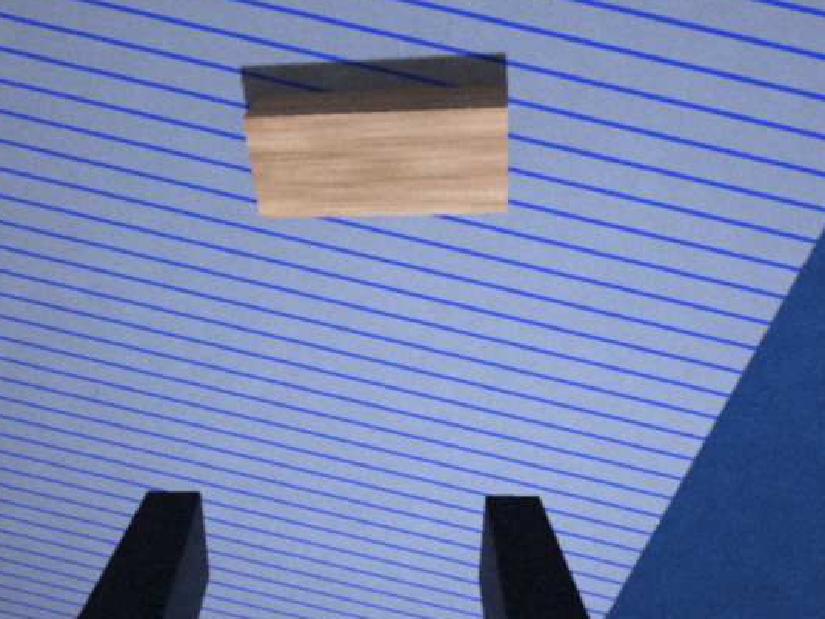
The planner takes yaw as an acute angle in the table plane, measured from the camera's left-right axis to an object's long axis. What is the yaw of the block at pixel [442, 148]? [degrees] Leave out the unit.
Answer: 3
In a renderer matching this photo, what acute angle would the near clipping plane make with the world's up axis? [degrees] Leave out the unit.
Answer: 58
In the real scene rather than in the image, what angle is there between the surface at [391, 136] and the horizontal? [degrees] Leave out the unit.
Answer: 0
